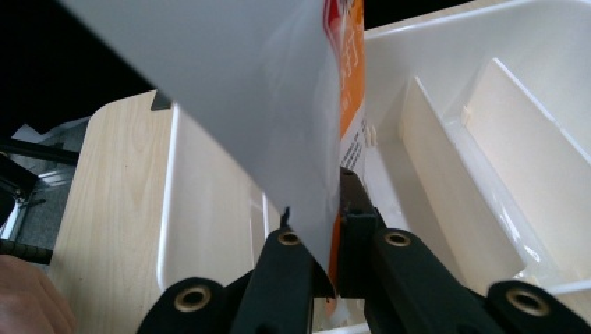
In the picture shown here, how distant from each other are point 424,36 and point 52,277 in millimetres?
311

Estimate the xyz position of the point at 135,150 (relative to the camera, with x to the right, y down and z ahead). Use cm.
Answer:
(-15.2, -1.5, 28.9)

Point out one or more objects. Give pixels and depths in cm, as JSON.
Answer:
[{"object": "tray", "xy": [446, 89], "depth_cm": 21.2}]

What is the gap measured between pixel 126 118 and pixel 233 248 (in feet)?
0.703

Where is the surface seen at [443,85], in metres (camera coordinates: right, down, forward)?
(0.103, -0.056, 0.209)

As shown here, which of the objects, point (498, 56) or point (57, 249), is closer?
point (498, 56)

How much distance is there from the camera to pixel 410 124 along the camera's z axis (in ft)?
0.699

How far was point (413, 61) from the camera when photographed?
7.47 inches

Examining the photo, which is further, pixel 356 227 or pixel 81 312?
pixel 81 312

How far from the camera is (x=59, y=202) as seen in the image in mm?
1110

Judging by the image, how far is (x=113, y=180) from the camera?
27.4 cm

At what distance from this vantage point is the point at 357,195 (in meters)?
0.084

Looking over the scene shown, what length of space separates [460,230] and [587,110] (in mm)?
99

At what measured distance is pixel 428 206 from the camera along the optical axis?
0.207 m

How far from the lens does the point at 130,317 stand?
20.2 centimetres

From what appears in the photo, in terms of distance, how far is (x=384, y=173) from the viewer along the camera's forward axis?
22.7 centimetres

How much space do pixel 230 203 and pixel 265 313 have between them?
0.536 feet
